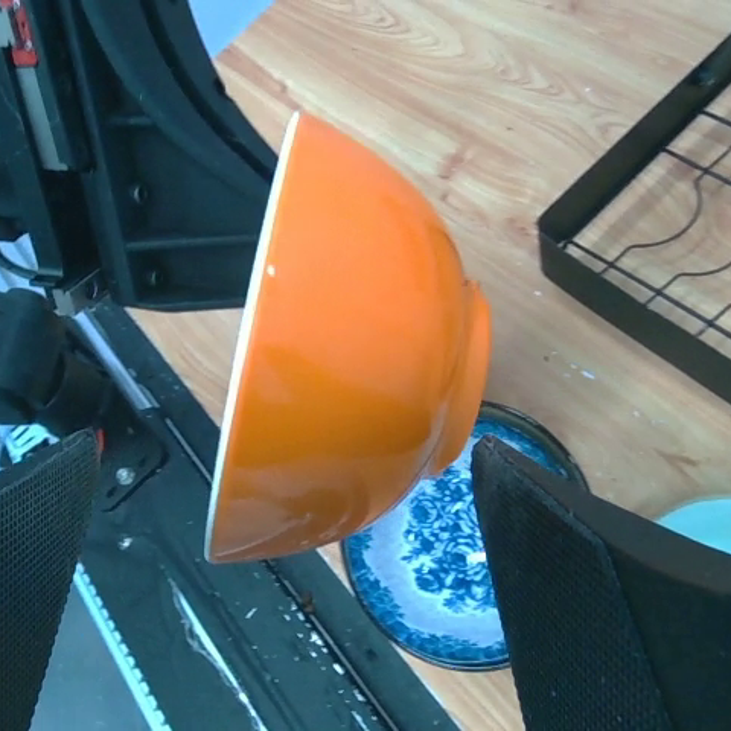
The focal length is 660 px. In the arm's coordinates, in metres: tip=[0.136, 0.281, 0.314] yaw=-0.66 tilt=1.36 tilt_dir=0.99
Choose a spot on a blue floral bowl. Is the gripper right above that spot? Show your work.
Blue floral bowl: pixel (416, 556)
Spot straight below the gripper: (466, 590)
Gap right in the image ~ -0.026 m
Gap up in the image ~ 0.019 m
Image right, in the arm's axes = (cos(yaw), sin(yaw)) = (cos(-0.66), sin(-0.66)) = (0.790, -0.613)
Image up, in the arm's axes = (-sin(yaw), cos(yaw)) = (0.613, 0.790)
Move = gap right * image right + gap up * image up = -0.026 * (0.790, -0.613) + 0.019 * (0.613, 0.790) = (-0.009, 0.031) m
New position = tip + move = (0.136, 0.281) + (-0.009, 0.031) = (0.127, 0.312) m
Distance to move = sqrt((-0.009)**2 + 0.031**2) = 0.032 m
Lined up (within 0.02 m)? 0.032 >= 0.02, so no
